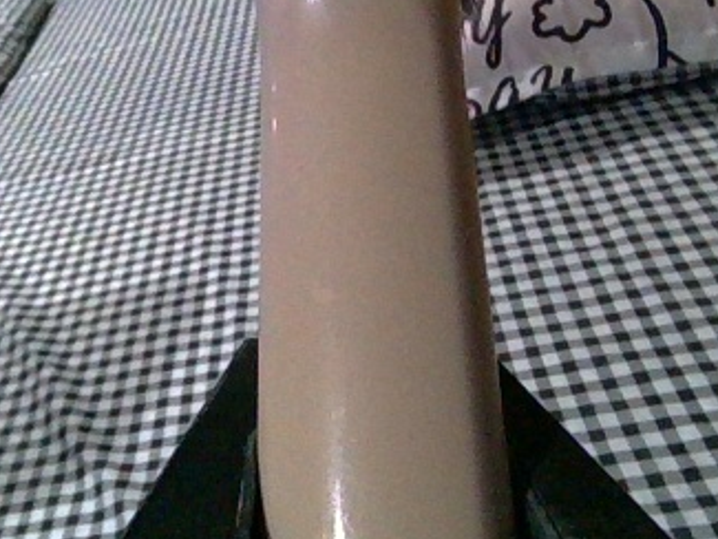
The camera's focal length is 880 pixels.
Query: So is pixel <639, 9> further from the camera than 200 cm, would you say? Return a boolean.
Result: False
Query: does the camera sit more than 7 cm from the pale pink handle seen at <354, 78>
Return a boolean.
Result: True
Query: Which object lies further away from the lens, pixel <670, 160> or pixel <383, 487>?
Result: Pixel <670, 160>
Query: Checking: how far is pixel <436, 206> from pixel <639, 9>?
Result: 77.0 cm
Query: Of pixel <210, 140> and pixel <436, 206>, which is a longer way from the camera?
Result: Pixel <210, 140>
